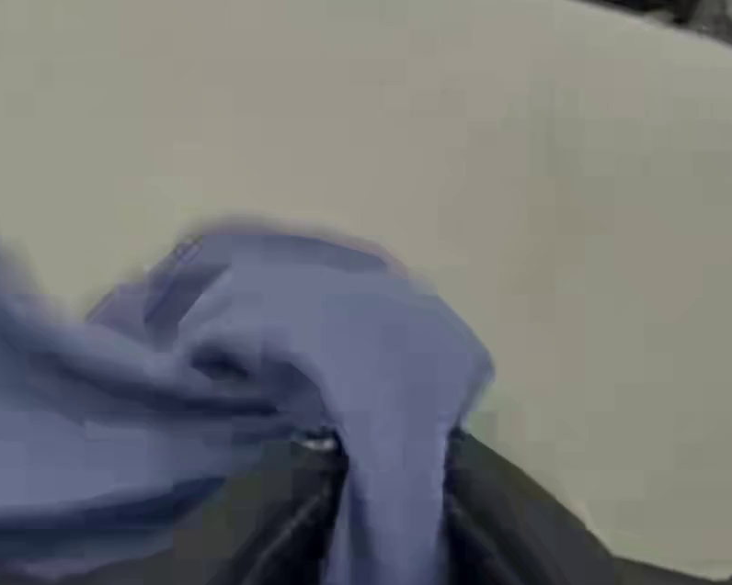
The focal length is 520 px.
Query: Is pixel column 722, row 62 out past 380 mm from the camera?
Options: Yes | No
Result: Yes
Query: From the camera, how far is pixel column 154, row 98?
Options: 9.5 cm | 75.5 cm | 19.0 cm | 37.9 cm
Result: 37.9 cm
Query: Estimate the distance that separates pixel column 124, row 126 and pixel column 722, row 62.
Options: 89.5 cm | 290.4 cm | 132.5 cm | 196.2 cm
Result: 89.5 cm
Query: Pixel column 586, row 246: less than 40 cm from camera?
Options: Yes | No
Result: Yes
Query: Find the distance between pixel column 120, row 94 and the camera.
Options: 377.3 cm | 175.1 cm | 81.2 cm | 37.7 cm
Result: 37.7 cm
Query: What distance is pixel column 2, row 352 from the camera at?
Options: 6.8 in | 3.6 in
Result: 6.8 in
